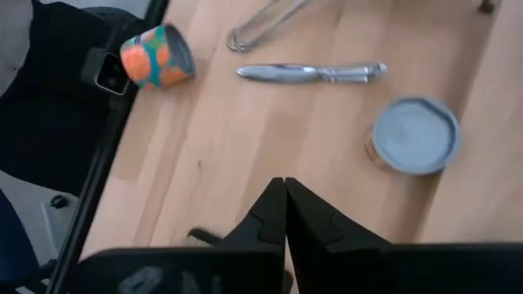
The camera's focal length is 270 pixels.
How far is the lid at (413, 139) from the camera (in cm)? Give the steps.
True size ≈ 6.5 cm
Opposite edges: (390, 165), (444, 105)
Size in the image = √((444 - 390)² + (165 - 105)²) = 81 px
Distance from the camera = focal length · true size / size in the image = 270 · 6.5 / 81 = 21.7 cm
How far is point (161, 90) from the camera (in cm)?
34.9
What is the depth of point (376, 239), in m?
0.060
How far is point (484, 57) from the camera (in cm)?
22.1
